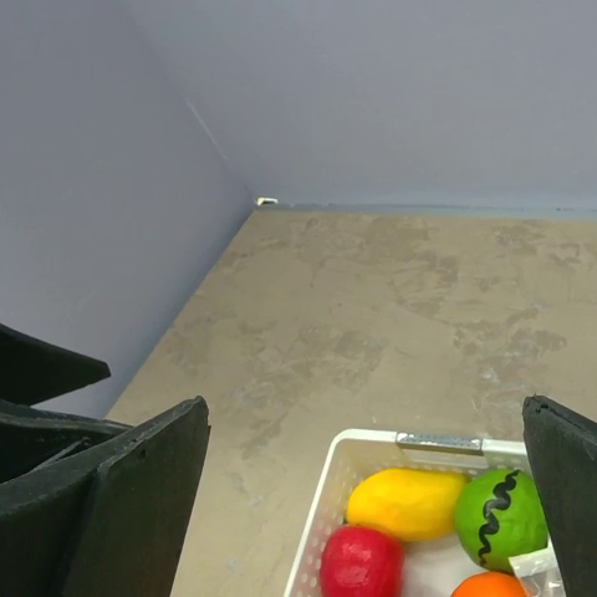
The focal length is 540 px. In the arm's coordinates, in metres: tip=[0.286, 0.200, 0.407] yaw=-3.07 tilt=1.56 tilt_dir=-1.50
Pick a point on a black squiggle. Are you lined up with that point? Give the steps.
Black squiggle: pixel (499, 503)
Where the gripper would land if lowered straight down: below the image
Error right in the image ≈ -0.014 m
Error up in the image ≈ 0.092 m
Image right, in the arm's axes = (cos(yaw), sin(yaw)) = (cos(-3.07), sin(-3.07)) = (-0.997, -0.072)
Image up, in the arm's axes = (-sin(yaw), cos(yaw)) = (0.072, -0.997)
Move = error right * image right + error up * image up = -0.014 * (-0.997, -0.072) + 0.092 * (0.072, -0.997) = (0.021, -0.091) m
Target = tip + move = (0.286, 0.200) + (0.021, -0.091) = (0.307, 0.109) m
Distance to move = sqrt(0.021^2 + (-0.091)^2) = 0.093 m
Lined up (within 0.02 m)? 0.093 >= 0.02, so no
